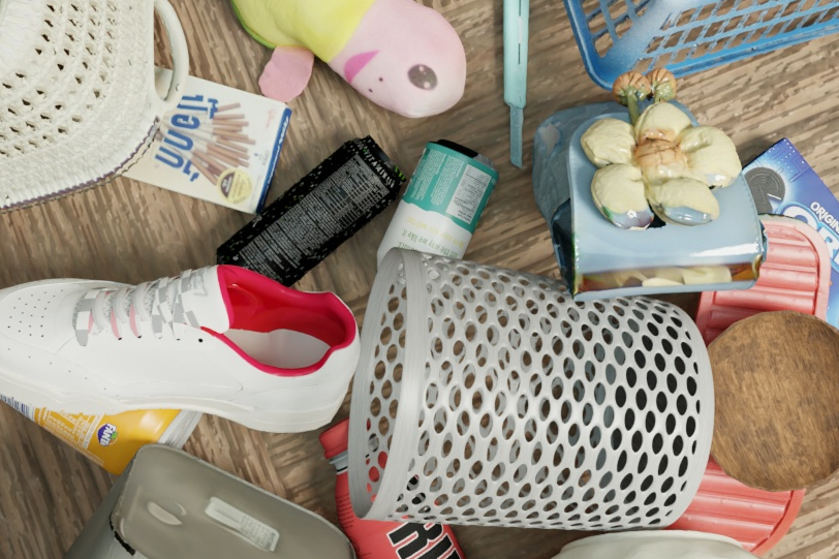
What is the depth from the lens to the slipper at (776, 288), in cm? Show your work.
Edge pixels: (785, 216), (742, 546)
True span parallel to the image plane ≈ 22.0 cm
Apparent span = √((785 − 742)² + (546 − 216)²) = 333 px
Focal length ≈ 950 px
Distance from the camera = focal length × true span / apparent span = 950 × 22.0 / 333 = 62.8 cm
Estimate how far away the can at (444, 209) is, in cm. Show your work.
Edge pixels: (434, 141), (378, 262)
True span parallel to the image plane ≈ 9.1 cm
Apparent span = √((434 − 378)² + (262 − 141)²) = 133 px
Distance from the camera = focal length × true span / apparent span = 950 × 9.1 / 133 = 65.0 cm
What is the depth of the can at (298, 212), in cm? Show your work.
Edge pixels: (219, 264), (372, 139)
True span parallel to the image plane ≈ 13.5 cm
Apparent span = √((372 − 219)² + (264 − 139)²) = 198 px
Distance from the camera = focal length × true span / apparent span = 950 × 13.5 / 198 = 64.8 cm
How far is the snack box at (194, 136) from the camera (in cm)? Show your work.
Edge pixels: (155, 130), (276, 165)
True span parallel to the image plane ≈ 9.0 cm
Apparent span = √((276 − 155)² + (165 − 130)²) = 126 px
Distance from the camera = focal length × true span / apparent span = 950 × 9.0 / 126 = 67.9 cm
